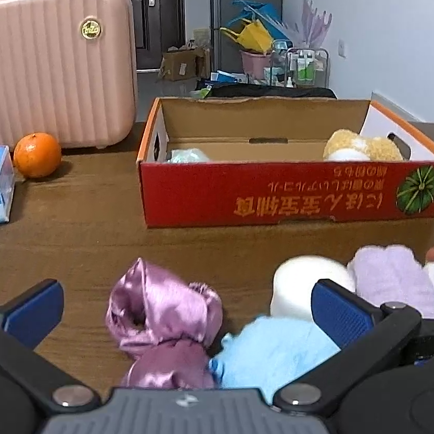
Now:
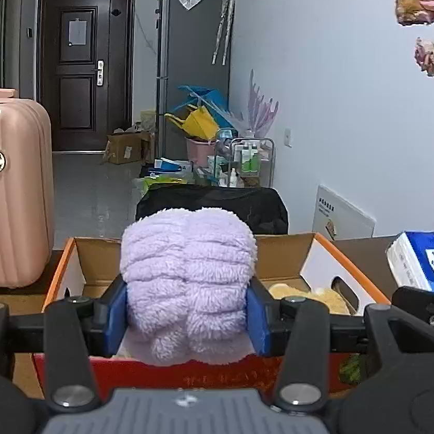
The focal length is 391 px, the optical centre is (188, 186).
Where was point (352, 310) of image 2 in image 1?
[405, 159]
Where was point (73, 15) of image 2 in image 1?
out of view
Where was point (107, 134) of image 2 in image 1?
[162, 52]
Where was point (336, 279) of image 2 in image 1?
[391, 134]
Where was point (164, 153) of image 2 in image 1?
[220, 67]
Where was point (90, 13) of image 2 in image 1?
out of view
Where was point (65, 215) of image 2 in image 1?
hidden
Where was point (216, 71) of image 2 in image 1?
out of view
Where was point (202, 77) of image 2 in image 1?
out of view
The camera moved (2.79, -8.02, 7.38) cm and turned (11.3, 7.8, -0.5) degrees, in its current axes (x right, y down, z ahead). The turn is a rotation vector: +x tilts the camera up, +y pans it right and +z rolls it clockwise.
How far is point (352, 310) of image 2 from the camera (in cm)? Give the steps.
Same point in image 1: (405, 159)
Lens distortion: too large to triangulate
Estimated depth ≈ 39.3 cm
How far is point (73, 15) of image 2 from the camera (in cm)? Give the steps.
Same point in image 1: out of view, so can't triangulate
Estimated depth ≈ 419.3 cm
